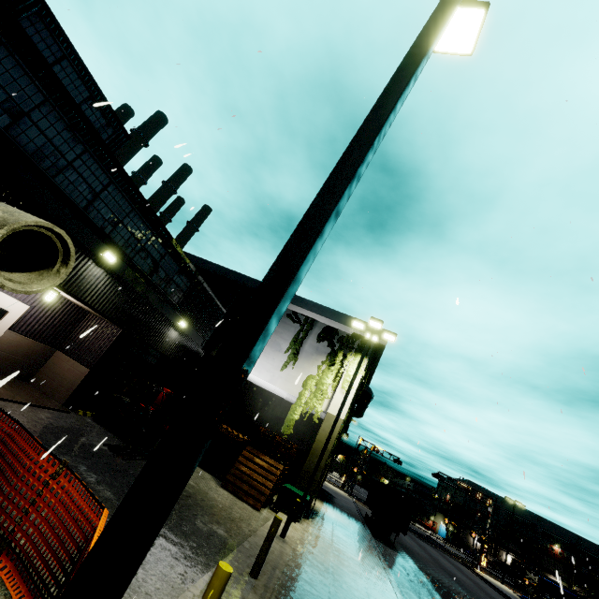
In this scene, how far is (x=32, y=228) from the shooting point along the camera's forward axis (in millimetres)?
4109

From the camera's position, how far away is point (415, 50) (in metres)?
3.04

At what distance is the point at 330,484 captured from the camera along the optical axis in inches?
1791

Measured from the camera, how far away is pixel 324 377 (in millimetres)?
17812

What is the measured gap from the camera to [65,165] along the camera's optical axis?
8.83m

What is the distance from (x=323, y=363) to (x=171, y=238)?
11.0 meters

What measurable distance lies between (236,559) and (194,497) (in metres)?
3.51

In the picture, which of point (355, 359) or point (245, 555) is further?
point (355, 359)

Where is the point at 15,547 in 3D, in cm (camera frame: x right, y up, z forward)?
(-357, -311, 376)

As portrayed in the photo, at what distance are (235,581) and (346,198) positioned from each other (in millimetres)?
7609

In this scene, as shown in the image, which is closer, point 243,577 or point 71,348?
point 243,577

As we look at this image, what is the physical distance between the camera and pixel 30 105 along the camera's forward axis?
7684 mm

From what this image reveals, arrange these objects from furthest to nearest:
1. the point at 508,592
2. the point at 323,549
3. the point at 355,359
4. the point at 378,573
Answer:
the point at 508,592, the point at 355,359, the point at 378,573, the point at 323,549

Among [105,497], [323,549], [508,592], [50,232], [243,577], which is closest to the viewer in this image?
[50,232]

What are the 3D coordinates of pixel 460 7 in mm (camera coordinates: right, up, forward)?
(2609, 4726, 4840)

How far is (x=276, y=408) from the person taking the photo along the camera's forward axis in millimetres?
21281

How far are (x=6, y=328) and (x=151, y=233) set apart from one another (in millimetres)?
5970

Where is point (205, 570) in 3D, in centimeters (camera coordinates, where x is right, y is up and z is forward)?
(-193, -555, 613)

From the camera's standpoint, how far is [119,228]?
11.1 metres

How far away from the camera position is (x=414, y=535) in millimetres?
40938

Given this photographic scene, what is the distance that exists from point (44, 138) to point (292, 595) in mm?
13043

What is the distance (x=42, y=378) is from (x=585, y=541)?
10909 centimetres

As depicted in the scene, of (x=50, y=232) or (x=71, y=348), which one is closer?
(x=50, y=232)
